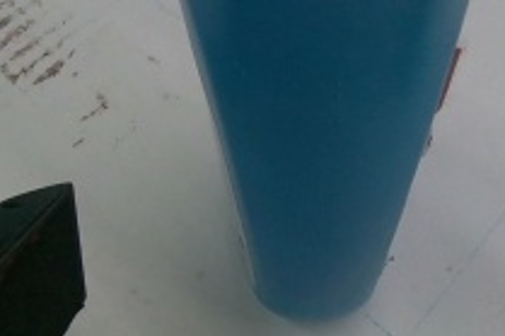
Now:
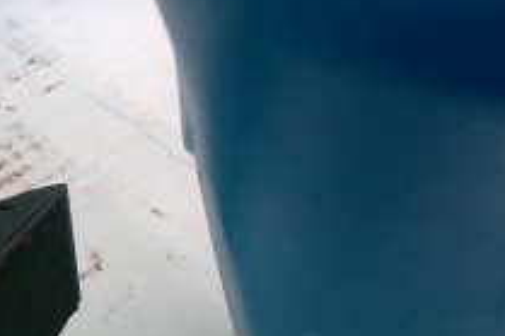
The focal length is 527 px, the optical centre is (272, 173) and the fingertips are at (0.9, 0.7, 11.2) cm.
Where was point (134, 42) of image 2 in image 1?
out of view
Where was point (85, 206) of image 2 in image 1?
[87, 56]
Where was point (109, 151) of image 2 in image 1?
[106, 5]
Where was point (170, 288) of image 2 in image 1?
[168, 123]
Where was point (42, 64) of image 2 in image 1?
out of view
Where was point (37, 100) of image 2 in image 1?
out of view
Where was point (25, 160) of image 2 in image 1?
[29, 15]
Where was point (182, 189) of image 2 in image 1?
[173, 39]
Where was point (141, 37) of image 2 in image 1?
out of view
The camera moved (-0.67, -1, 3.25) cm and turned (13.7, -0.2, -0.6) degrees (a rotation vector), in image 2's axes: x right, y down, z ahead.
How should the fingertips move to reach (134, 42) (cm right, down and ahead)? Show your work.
Match in image 1: out of view, so can't triangulate
Depth by eye ≈ 30.6 cm
Right of the camera = (x - centre x) × depth / focal length = (134 - 272) × 30.6 / 527 = -8.0 cm
Down from the camera = (y - centre y) × depth / focal length = (42 - 173) × 30.6 / 527 = -7.6 cm
From the fingertips = (right, down, depth) - fingertips = (-8.0, -7.6, 30.6) - (0.9, 0.7, 11.2) = (-8.9, -8.3, 19.4) cm
Between the fingers? no
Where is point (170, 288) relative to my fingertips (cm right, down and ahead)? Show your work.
Match in image 1: (168, 123)
Lens distortion: small
Corrected for the turn = (168, 123) rotated by (-13.7, 0.2, 0.6) degrees = (169, 249)
Shift in y = 249 - 288 = -39 px
Pixels from centre = 249 - 173 = 76 px
Depth = (focal length × move down - pixels from centre × move ahead) / shift = (527 × (-1) - 76 × 3.25) / (-39) = (-527 - 247) / (-39) = -774 / (-39) = 19.8 cm
Right of the camera = (x - centre x) × depth / focal length = (170 - 272) × 19.8 / 527 = -3.8 cm
Down from the camera = (y - centre y) × depth / focal length = (288 - 173) × 19.8 / 527 = 4.3 cm
From the fingertips = (right, down, depth) - fingertips = (-3.8, 4.3, 19.8) - (0.9, 0.7, 11.2) = (-4.7, 3.6, 8.6) cm
Between the fingers? no
